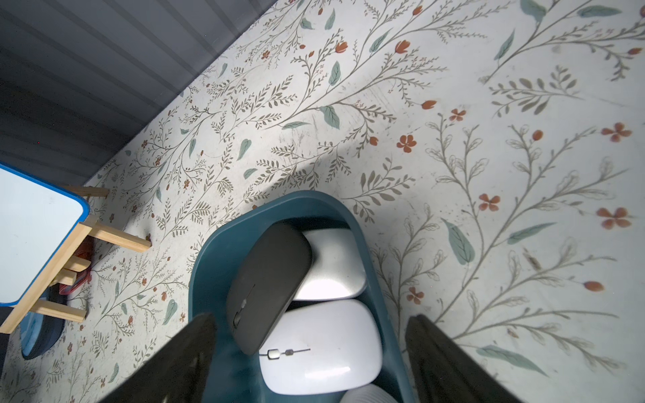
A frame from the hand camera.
Is it the case that point (141, 130) is closer to the camera than point (459, 238)? (yes/no)
no
Depth of point (508, 274) from the viewer?
15.7 cm
How far is point (171, 40) from where the picture was taken?
39.6 cm
Work out how far point (154, 120) is from point (459, 238).
54.7 cm
From the camera, how far is point (272, 224)?
20.3 cm
